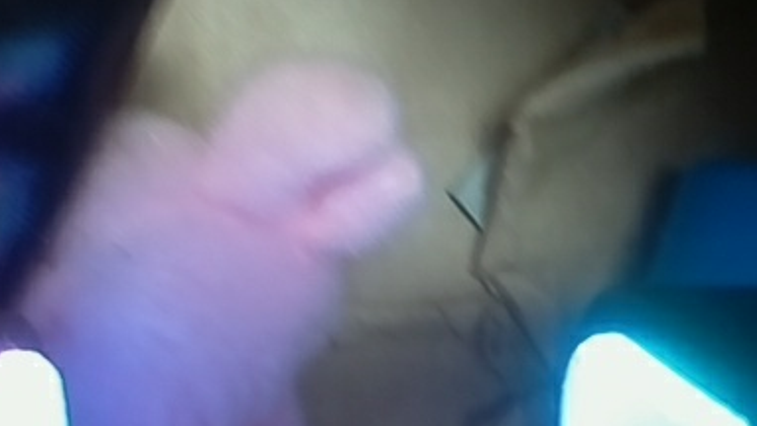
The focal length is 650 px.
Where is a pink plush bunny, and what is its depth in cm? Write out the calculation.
Pixel: (188, 290)
Endpoints: (47, 261), (302, 366)
Size in pixels = √((302 − 47)² + (366 − 261)²) = 276 px
Physical size ≈ 3.5 cm
Distance = focal length × physical size ÷ size in pixels = 650 × 3.5 ÷ 276 = 8.2 cm
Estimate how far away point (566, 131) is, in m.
0.110
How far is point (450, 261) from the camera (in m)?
0.109
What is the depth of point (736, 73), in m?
0.110
